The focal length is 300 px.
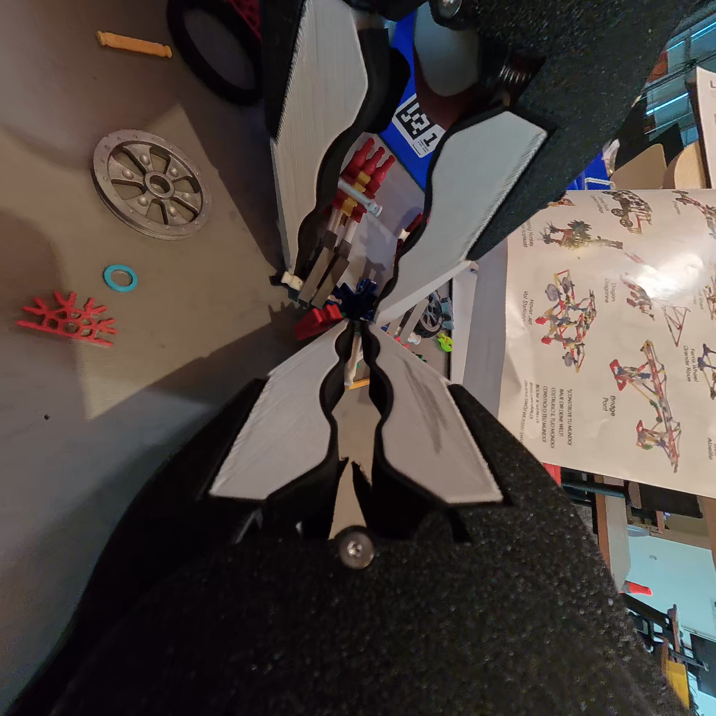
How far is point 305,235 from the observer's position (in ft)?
0.43

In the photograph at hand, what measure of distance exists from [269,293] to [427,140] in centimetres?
17.4

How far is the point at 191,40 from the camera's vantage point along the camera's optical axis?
12.7cm

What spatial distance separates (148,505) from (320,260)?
0.12 m

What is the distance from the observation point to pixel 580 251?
6.34 inches

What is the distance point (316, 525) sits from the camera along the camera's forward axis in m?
0.15

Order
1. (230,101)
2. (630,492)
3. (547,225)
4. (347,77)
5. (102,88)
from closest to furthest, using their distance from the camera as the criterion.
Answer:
(347,77)
(102,88)
(230,101)
(547,225)
(630,492)

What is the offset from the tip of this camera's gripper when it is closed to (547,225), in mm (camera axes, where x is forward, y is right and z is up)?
(15, 105, 59)

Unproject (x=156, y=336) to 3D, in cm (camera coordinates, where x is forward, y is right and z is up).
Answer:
(11.5, -7.7, 0.8)

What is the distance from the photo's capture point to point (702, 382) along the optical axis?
145 millimetres

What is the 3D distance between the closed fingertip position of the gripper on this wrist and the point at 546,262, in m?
0.10

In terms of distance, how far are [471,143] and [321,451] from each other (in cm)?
9.5

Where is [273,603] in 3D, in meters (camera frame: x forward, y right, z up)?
(0.045, -0.013, -0.037)

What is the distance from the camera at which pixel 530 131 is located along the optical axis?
80 millimetres

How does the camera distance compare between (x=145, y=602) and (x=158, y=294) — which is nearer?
(x=145, y=602)

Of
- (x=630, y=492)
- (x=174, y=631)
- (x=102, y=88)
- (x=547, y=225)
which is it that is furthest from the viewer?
(x=630, y=492)

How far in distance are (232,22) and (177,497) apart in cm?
20.9

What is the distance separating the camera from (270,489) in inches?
2.55

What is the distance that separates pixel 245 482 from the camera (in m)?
0.07

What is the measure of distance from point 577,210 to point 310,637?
227 millimetres

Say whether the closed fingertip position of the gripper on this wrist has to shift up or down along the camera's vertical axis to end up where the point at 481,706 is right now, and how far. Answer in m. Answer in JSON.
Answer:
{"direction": "down", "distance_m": 0.058}

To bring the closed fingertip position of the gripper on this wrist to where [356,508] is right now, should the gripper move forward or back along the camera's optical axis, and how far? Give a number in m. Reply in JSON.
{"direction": "forward", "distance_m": 0.025}

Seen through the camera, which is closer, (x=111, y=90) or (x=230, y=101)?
(x=111, y=90)

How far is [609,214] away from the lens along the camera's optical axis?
0.567 feet

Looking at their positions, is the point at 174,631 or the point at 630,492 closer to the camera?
the point at 174,631

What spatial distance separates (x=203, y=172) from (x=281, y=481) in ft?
0.45

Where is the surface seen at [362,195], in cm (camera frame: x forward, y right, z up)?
(15.7, 0.2, 8.5)
